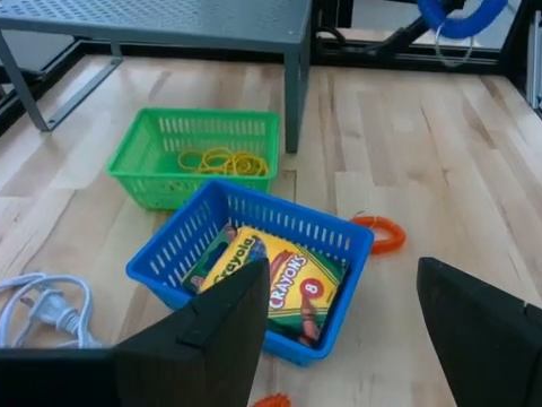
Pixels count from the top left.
<question>Is the green basket located at 167,131 less than 20 centimeters away from the gripper tips or not?
A) Yes
B) No</question>
<answer>B)</answer>
<question>Please say distance from gripper finger tip until the blue basket located at 223,202.
A) 23.5 centimeters
B) 38.3 centimeters
C) 62.4 centimeters</question>
<answer>A)</answer>
